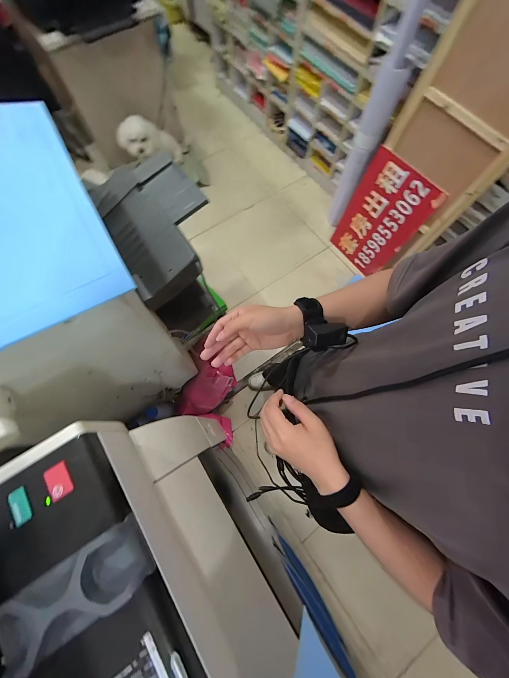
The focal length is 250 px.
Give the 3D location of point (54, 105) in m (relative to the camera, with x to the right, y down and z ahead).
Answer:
(-1.470, -1.714, 1.872)

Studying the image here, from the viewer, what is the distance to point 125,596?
233 millimetres

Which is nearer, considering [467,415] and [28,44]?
[467,415]

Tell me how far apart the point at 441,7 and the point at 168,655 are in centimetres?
176.2

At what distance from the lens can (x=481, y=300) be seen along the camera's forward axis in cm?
21.4

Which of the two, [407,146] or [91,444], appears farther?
[407,146]

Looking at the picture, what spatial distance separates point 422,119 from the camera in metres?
0.989

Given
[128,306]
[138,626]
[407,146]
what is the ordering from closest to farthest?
[138,626] → [128,306] → [407,146]

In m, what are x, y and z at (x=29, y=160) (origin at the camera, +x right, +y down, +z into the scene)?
(-0.473, -0.377, 0.536)

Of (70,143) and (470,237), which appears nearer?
(470,237)

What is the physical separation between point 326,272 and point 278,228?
46.5cm

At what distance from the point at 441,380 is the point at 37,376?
29.15 inches

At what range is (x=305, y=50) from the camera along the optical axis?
4.348 ft

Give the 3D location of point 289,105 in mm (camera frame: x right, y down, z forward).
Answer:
(224, -1490, 1627)

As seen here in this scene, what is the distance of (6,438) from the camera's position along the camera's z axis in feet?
1.605

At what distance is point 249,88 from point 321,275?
1.458 meters

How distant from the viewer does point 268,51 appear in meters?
1.483

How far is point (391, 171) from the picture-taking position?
3.870ft

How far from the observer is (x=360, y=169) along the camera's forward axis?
1323mm

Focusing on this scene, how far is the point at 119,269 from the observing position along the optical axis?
0.459m

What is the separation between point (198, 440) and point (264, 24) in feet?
7.207

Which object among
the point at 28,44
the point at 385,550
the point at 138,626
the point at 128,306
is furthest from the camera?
the point at 28,44

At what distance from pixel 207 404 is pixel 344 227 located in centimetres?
130.6
